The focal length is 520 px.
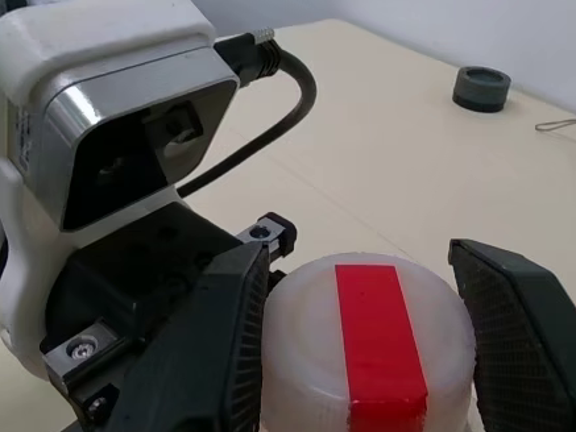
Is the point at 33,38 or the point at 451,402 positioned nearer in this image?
the point at 451,402

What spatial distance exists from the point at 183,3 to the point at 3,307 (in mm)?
99

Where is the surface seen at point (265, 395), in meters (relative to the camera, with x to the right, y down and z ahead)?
(-0.004, 0.030, 0.087)

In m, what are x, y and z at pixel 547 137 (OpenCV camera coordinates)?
(0.285, -0.086, 0.556)

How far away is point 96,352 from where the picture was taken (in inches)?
5.17

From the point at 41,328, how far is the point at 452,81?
0.63 m

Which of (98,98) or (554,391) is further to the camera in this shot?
(98,98)

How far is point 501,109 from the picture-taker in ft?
2.00

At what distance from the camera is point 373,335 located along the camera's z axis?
0.08m

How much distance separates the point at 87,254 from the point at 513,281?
114 millimetres

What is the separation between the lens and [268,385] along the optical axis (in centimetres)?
8.5

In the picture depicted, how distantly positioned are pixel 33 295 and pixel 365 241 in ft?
0.95

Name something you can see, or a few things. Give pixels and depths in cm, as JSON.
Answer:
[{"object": "whitish cap", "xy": [369, 347], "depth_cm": 8.1}]

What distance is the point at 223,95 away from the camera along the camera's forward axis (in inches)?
5.07

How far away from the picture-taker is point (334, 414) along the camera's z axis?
3.04 inches

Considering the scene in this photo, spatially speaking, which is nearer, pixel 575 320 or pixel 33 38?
pixel 575 320

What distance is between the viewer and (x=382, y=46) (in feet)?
2.53

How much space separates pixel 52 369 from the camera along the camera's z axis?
0.13 m
